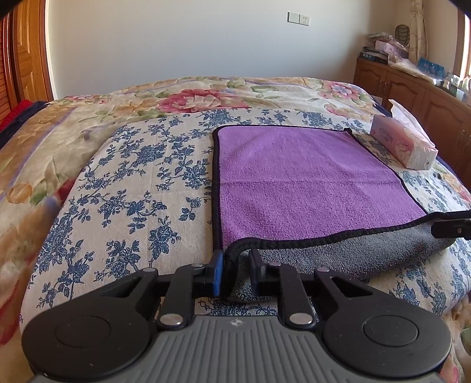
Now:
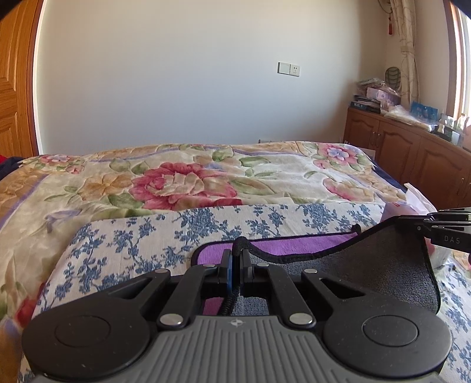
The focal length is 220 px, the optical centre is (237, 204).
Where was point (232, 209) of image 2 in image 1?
[244, 110]
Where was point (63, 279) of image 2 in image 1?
[105, 154]
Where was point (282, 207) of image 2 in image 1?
[285, 111]
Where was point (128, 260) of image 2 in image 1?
[162, 137]
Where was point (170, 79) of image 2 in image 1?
[183, 28]
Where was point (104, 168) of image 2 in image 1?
[130, 97]
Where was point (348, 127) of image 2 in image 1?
[357, 76]
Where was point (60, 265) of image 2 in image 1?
[102, 148]
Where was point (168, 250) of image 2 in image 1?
[194, 130]
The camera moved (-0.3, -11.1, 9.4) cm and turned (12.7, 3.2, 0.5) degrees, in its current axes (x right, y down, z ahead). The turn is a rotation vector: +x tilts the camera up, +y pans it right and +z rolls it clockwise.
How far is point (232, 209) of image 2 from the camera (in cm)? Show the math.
Same point in image 1: (244, 110)
Lens distortion: too large to triangulate
Depth by eye ≈ 39.0 cm
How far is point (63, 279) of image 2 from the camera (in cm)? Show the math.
Same point in image 1: (105, 154)
Lens distortion: too large to triangulate
Depth by eye ≈ 20.7 cm
